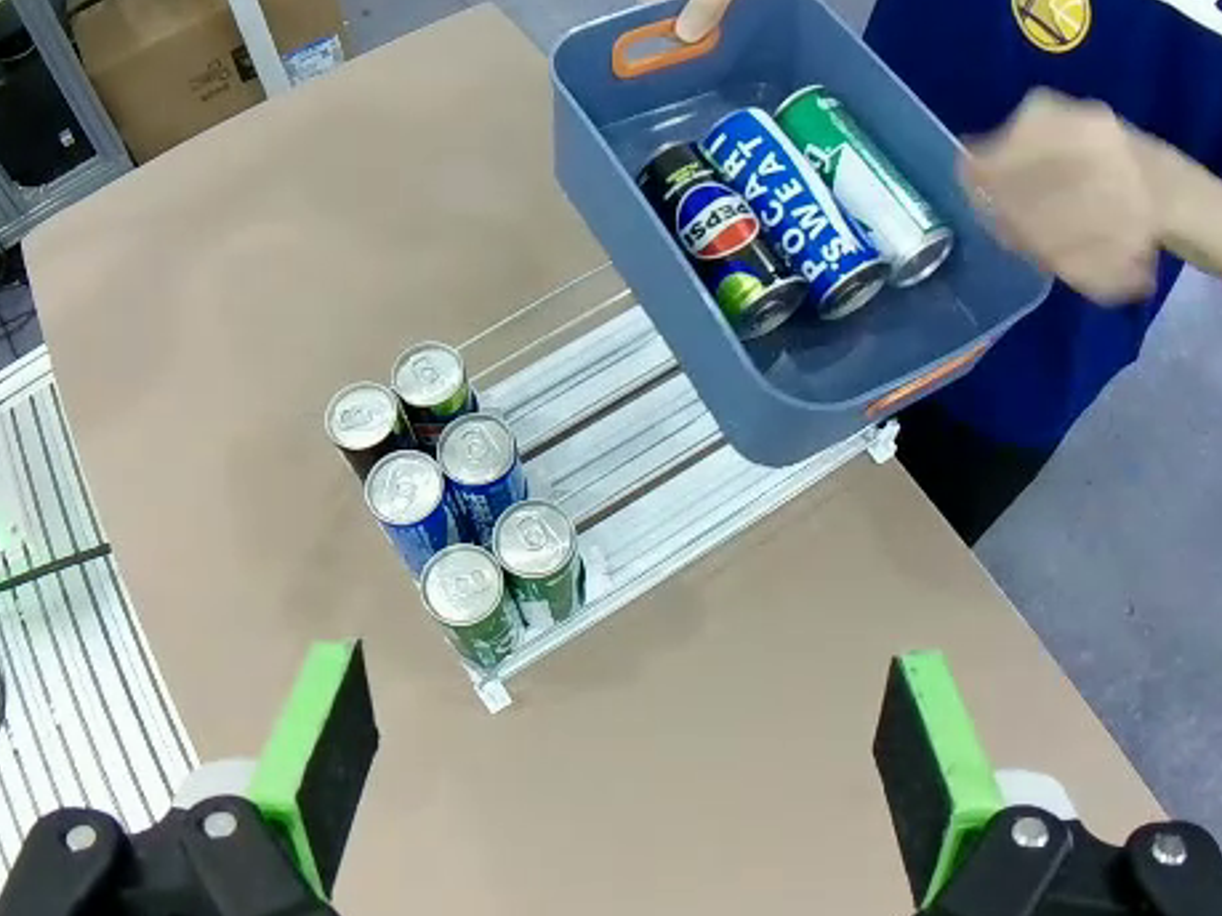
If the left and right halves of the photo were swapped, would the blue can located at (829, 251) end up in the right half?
No

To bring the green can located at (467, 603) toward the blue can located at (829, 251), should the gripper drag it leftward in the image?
No

